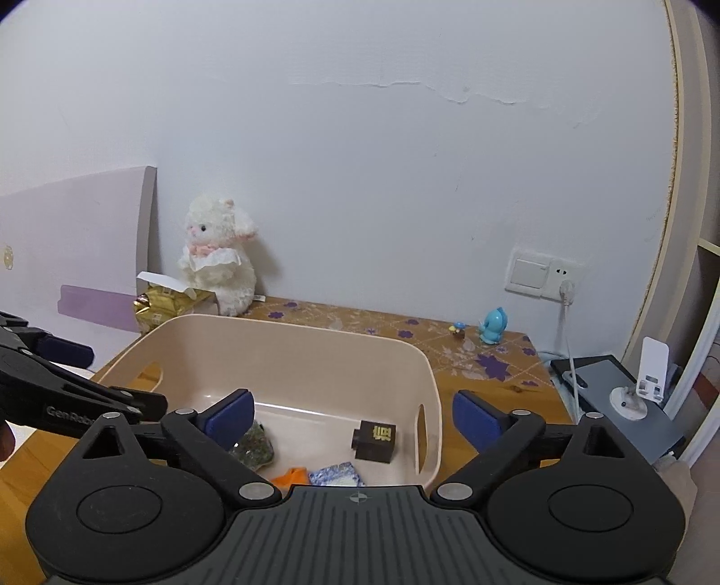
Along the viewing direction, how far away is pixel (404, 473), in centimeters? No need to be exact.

32 centimeters

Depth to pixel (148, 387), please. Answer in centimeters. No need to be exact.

40 centimeters

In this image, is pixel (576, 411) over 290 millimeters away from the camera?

yes

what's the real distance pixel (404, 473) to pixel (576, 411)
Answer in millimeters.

388 millimeters

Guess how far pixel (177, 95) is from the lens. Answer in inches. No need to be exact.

21 inches

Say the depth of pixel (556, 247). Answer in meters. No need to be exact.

0.59 meters

